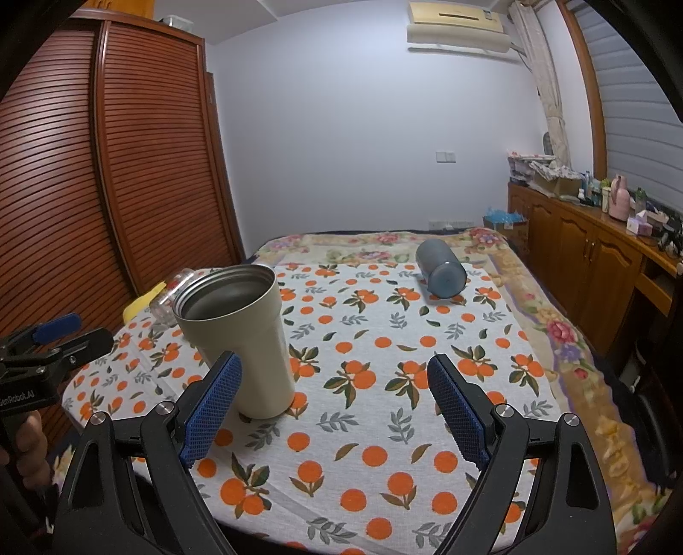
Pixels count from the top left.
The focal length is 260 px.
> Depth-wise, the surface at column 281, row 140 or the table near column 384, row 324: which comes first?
table near column 384, row 324
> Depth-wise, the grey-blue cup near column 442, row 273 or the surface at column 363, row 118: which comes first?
grey-blue cup near column 442, row 273
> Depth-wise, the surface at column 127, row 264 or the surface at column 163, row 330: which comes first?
surface at column 163, row 330
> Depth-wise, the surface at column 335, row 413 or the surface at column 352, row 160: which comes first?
surface at column 335, row 413
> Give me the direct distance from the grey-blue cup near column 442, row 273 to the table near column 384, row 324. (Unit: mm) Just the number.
113
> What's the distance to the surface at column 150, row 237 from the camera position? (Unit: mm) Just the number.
852
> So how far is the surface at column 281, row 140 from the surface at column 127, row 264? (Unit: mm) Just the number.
1767
